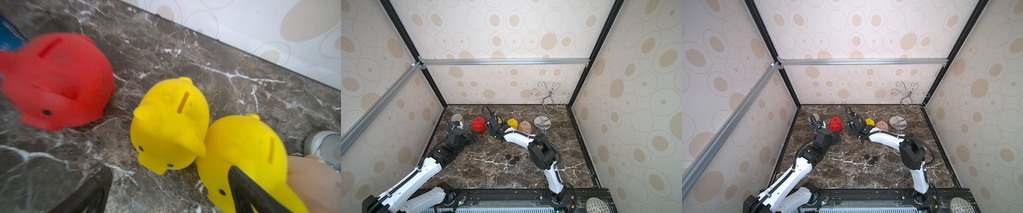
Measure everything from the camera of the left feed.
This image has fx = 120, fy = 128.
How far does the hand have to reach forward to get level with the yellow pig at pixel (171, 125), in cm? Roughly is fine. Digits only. 4
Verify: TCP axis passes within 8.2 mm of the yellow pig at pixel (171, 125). no
